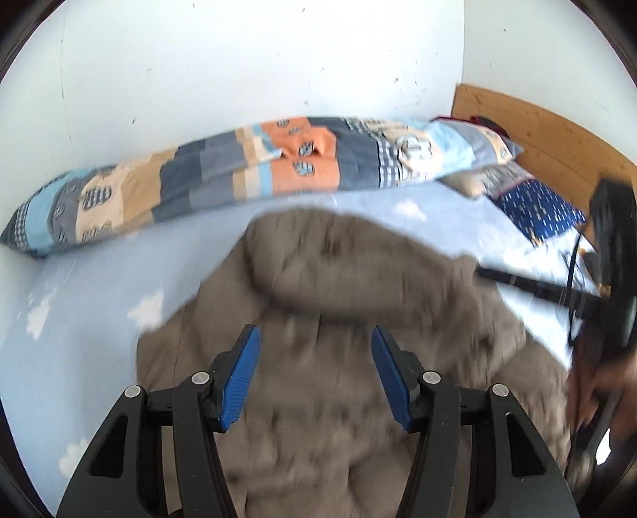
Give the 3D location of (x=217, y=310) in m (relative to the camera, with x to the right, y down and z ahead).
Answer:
(-0.095, 0.043, 0.217)

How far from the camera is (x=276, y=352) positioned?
0.663 ft

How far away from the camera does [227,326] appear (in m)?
0.209

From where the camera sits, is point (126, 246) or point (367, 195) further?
point (367, 195)

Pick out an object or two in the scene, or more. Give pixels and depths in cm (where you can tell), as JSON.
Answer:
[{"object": "light blue bed sheet", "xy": [100, 287]}, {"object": "long patchwork pillow", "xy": [259, 175], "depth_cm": 53.9}, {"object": "brown quilted jacket", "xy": [358, 287]}, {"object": "dark blue dotted cushion", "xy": [538, 207]}, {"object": "wooden headboard", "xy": [550, 132]}, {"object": "white wall", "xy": [239, 60]}]

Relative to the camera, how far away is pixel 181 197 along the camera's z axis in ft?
1.641

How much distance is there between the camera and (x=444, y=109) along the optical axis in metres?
0.983

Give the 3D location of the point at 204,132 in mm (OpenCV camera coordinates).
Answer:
(-446, -529, 789)

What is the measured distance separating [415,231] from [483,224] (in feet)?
0.745

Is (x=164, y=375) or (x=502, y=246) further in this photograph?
(x=502, y=246)

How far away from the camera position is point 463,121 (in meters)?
0.698

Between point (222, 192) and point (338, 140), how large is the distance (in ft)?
1.051

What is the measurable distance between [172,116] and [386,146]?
0.801 meters

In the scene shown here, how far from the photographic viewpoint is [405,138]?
594 millimetres

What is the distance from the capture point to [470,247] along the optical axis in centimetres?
45.3

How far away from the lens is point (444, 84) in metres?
0.879

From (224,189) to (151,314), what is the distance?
33.2 cm
